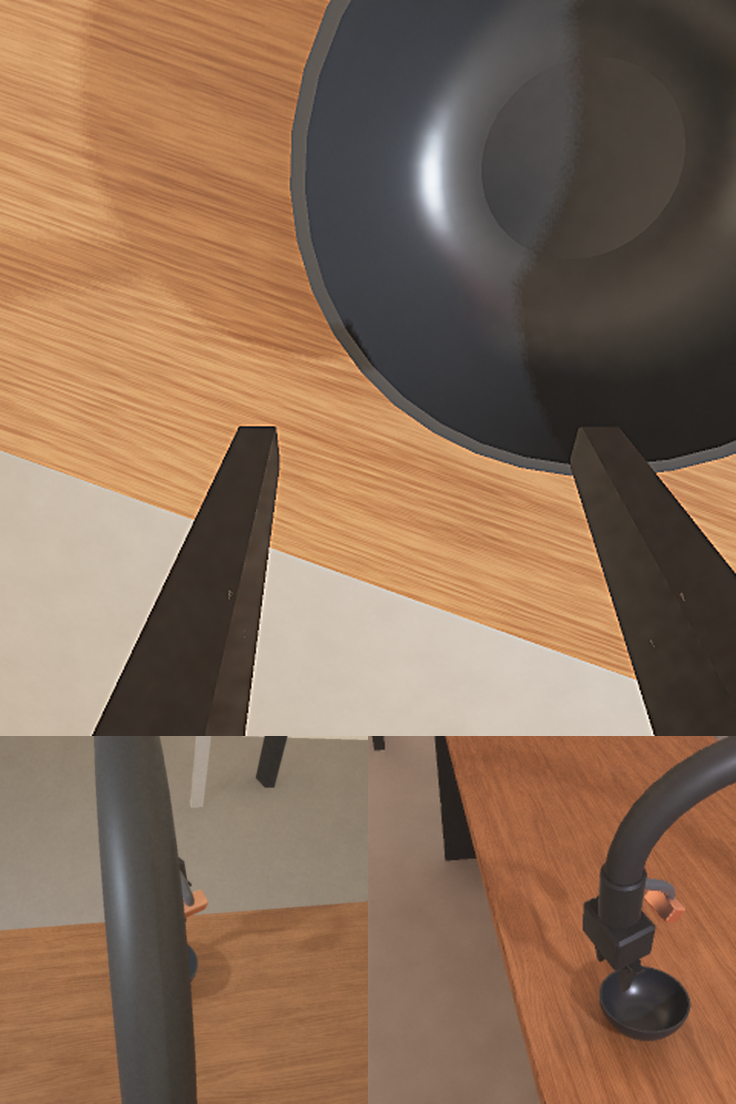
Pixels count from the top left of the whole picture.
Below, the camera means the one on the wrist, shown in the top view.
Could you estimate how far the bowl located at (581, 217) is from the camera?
Somewhere near 6.1 inches.
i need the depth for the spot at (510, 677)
That's 47.4 inches.
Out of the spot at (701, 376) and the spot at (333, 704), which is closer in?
The spot at (701, 376) is in front.
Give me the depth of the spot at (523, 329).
6.4 inches.
